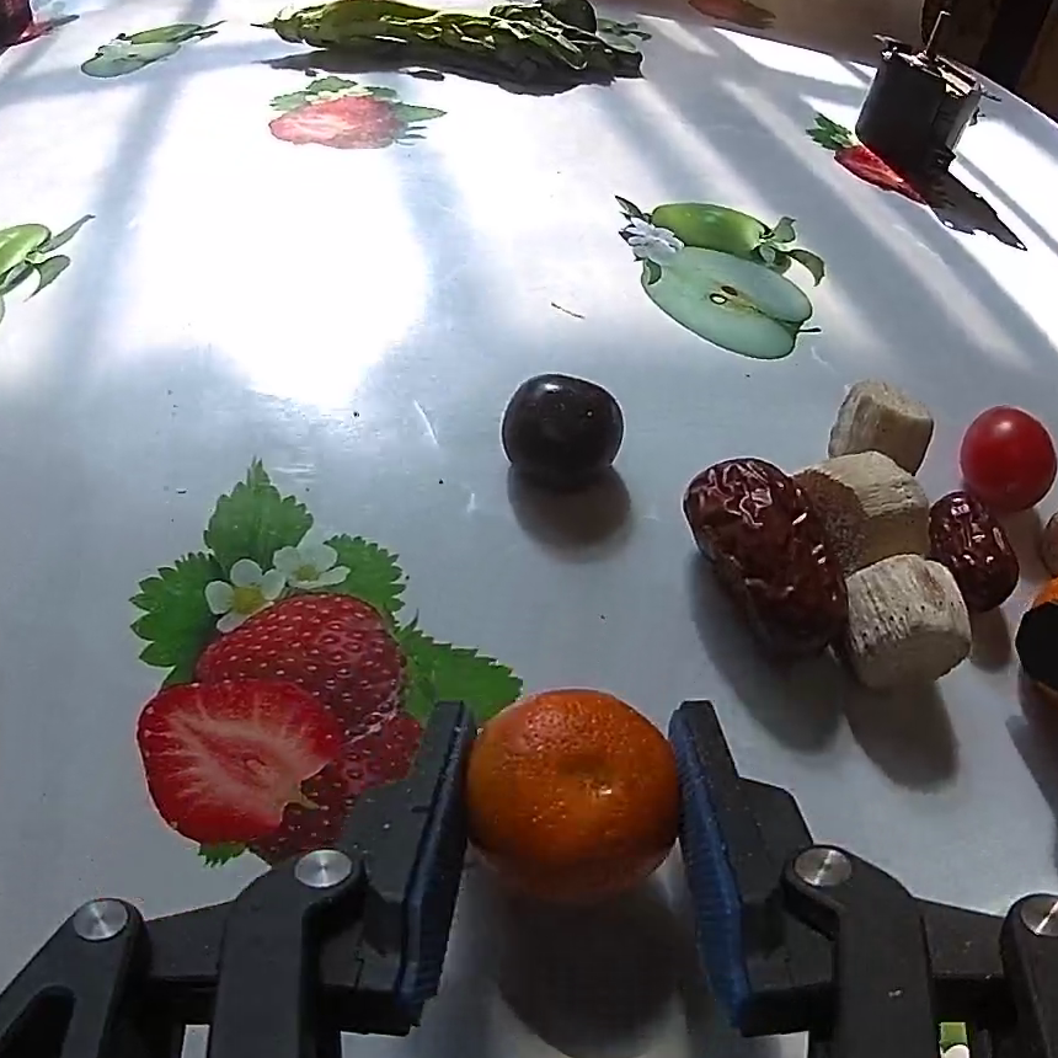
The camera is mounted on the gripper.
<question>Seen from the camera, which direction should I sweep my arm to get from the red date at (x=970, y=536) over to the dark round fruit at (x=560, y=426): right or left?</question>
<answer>Left.</answer>
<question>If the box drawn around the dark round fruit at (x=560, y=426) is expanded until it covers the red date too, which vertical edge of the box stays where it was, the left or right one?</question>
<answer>Left.</answer>
